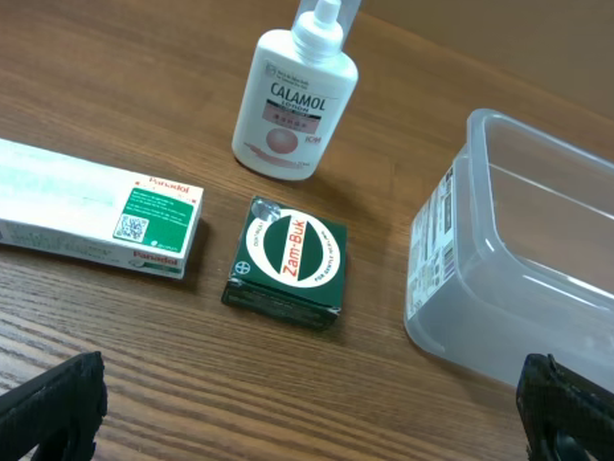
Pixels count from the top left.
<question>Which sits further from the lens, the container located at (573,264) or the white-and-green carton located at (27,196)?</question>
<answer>The container.</answer>
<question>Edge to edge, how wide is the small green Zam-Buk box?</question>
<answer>6.0 centimeters.</answer>
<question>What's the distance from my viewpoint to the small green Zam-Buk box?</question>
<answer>23.3 centimeters.</answer>
